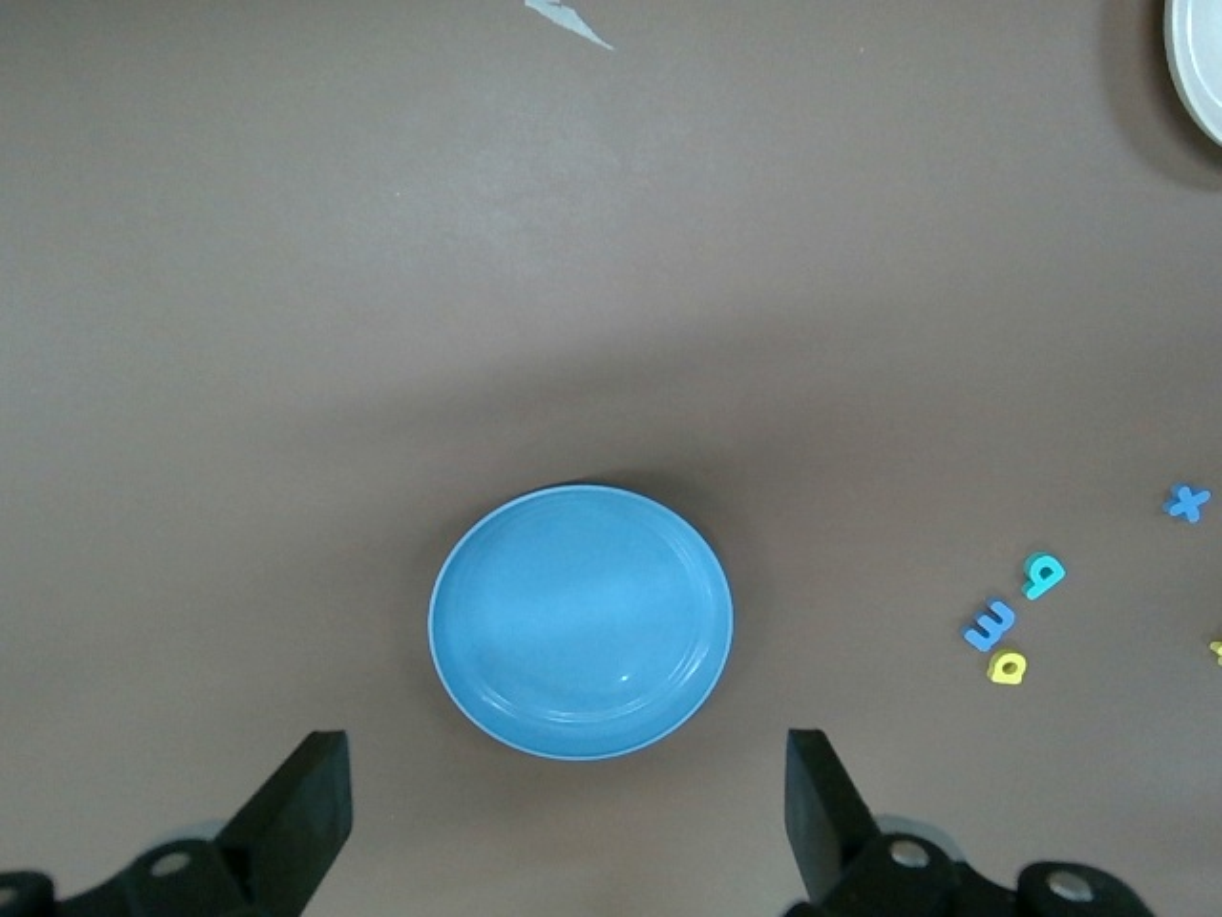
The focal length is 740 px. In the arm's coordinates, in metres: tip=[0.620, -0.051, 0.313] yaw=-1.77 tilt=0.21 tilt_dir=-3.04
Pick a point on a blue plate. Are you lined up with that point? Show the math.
Blue plate: at (583, 612)
Where the gripper would land: (567, 421)
Error right in the picture ≈ 0.006 m
Error up in the picture ≈ -0.130 m
Picture right, in the arm's axes = (cos(yaw), sin(yaw)) = (cos(-1.77), sin(-1.77)) = (-0.198, -0.980)
Picture up, in the arm's axes = (-sin(yaw), cos(yaw)) = (0.980, -0.198)
Move = error right × picture right + error up × picture up = 0.006 × (-0.198, -0.980) + (-0.130) × (0.980, -0.198) = (-0.129, 0.020) m
New position = tip + move = (0.620, -0.051) + (-0.129, 0.020) = (0.491, -0.031) m
Distance to move = √((-0.129)² + 0.020²) = 0.131 m
Lined up (within 0.02 m)? 0.131 ≥ 0.02, so no
